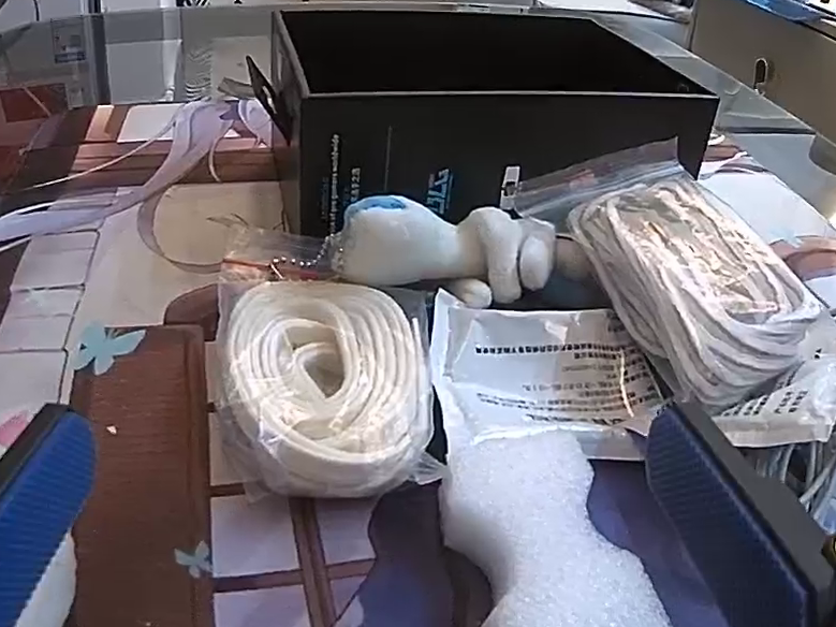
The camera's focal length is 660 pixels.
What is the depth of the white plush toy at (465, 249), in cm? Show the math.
Physical size ~ 3.0 cm
Endpoints: (456, 296), (473, 211)
Size in pixels = sqrt((473 - 456)**2 + (296 - 211)**2) = 87 px
Depth = focal length * physical size / size in pixels = 660 * 3.0 / 87 = 22.8 cm
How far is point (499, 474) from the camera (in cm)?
15.0
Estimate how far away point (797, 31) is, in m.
0.783
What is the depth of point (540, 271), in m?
0.220
